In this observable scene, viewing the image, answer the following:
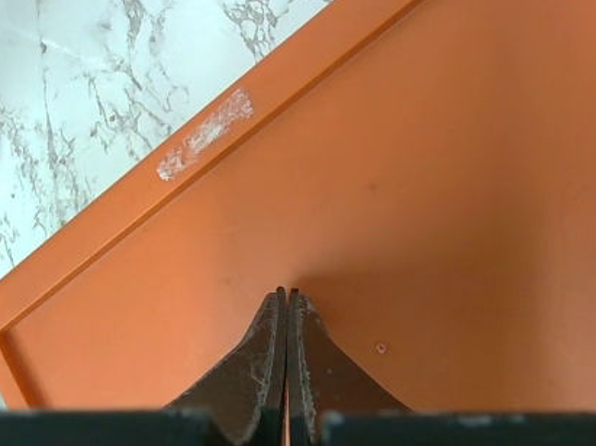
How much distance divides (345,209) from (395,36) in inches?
1.83

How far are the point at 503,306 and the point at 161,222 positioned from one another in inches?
3.83

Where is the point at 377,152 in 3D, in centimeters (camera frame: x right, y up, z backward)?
(2.1, 1.8, -14.9)

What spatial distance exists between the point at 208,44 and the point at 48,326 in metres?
0.202

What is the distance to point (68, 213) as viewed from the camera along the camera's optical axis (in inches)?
14.04

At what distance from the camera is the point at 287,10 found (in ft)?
1.020

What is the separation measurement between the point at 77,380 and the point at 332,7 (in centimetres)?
13.4

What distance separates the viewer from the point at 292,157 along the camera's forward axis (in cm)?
15.5

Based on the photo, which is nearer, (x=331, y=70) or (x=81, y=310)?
(x=331, y=70)

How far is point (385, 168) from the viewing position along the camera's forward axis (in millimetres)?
149

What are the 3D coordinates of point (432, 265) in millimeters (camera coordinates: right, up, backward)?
(34, -11, -145)

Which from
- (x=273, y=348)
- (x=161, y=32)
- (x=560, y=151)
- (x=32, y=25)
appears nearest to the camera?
(x=273, y=348)

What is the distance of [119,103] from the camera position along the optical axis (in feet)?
1.134

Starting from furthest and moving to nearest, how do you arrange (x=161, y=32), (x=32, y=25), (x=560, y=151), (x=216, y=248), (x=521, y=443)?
(x=32, y=25) → (x=161, y=32) → (x=216, y=248) → (x=560, y=151) → (x=521, y=443)

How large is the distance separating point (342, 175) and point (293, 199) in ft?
0.049

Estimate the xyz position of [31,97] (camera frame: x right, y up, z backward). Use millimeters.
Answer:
(-174, 82, -368)

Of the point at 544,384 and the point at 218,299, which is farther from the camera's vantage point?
the point at 218,299

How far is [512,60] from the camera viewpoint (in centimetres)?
13.9

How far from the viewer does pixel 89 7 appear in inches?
13.92

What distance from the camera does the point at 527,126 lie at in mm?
139

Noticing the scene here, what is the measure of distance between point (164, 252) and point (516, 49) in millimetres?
110

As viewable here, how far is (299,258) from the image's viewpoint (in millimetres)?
156

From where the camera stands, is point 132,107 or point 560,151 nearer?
point 560,151
